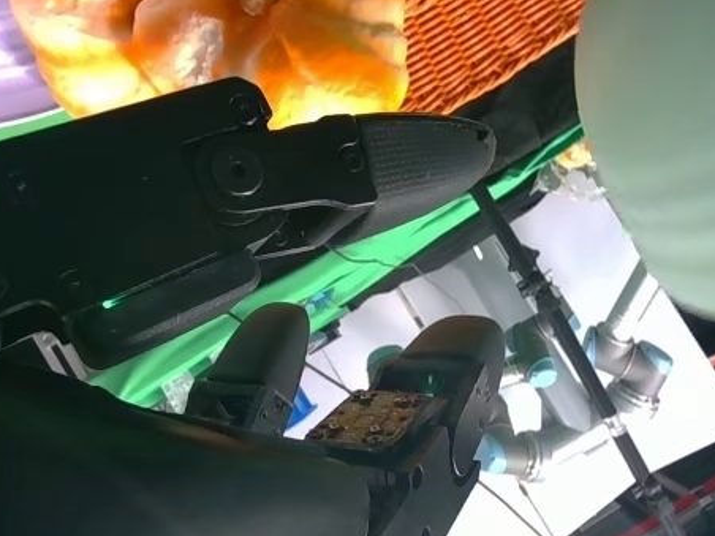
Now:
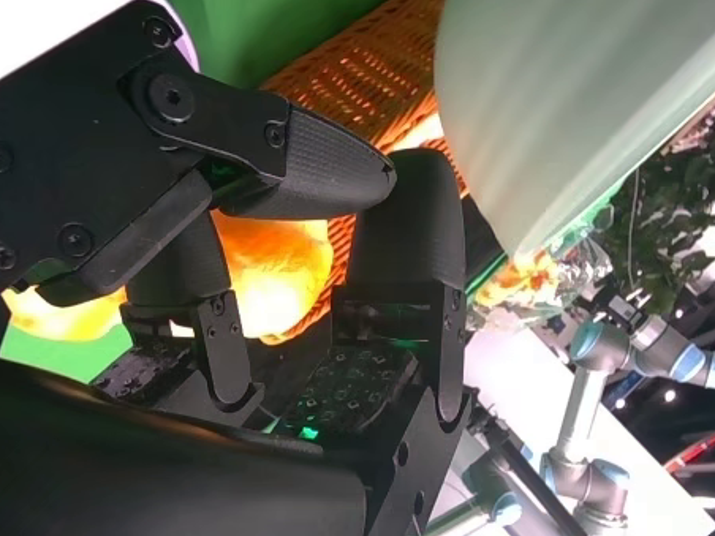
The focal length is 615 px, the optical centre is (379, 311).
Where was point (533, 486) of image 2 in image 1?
[574, 355]
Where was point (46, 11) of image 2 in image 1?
out of view
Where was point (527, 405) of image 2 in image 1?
[586, 276]
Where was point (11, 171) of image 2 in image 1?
on the gripper
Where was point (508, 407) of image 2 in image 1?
[566, 273]
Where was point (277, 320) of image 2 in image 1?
hidden
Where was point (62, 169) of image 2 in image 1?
on the gripper
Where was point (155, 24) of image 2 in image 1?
on the gripper
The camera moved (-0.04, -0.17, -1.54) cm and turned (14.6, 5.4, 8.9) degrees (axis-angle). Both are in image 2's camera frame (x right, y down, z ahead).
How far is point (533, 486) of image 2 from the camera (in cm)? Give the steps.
Same point in image 1: (574, 355)
Lens distortion: small
Without the rotation = (574, 355) rotated by (-14.6, -5.4, -8.9) degrees = (536, 487)
Disparity in x = 536 - 533 = 3 px, too small to triangulate
Depth by eye ≈ 96.6 cm
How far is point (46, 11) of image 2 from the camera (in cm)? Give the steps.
Same point in image 1: out of view, so can't triangulate
Depth by eye ≈ 22.3 cm
